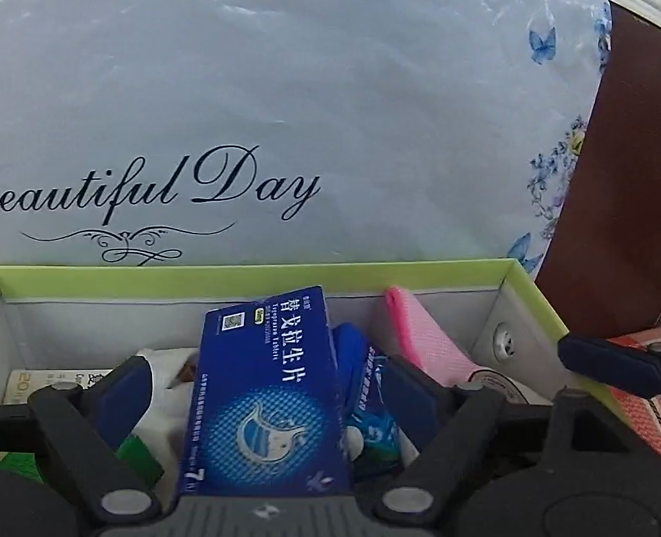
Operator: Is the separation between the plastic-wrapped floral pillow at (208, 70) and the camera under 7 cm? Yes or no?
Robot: no
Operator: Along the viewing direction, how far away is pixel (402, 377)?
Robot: 12.8 cm
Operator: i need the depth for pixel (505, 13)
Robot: 18.2 cm
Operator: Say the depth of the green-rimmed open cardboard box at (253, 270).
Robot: 21.7 cm
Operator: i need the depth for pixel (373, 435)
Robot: 18.9 cm
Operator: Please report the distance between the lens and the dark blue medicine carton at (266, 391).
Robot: 16.7 cm
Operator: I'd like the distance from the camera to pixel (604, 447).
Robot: 7.8 cm
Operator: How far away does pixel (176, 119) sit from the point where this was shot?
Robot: 17.3 cm
